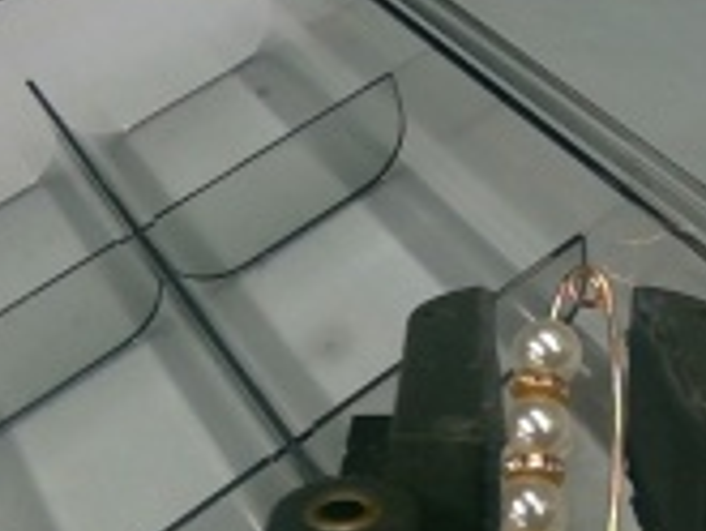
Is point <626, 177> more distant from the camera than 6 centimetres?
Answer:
Yes
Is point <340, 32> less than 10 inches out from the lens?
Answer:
Yes
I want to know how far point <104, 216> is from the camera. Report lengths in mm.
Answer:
Close to 222 millimetres.
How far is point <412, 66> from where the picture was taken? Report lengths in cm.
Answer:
Maybe 18.0 centimetres.
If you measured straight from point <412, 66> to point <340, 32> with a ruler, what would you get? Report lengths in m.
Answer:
The distance is about 0.035 metres.
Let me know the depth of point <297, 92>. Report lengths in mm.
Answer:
It's 233 millimetres away.
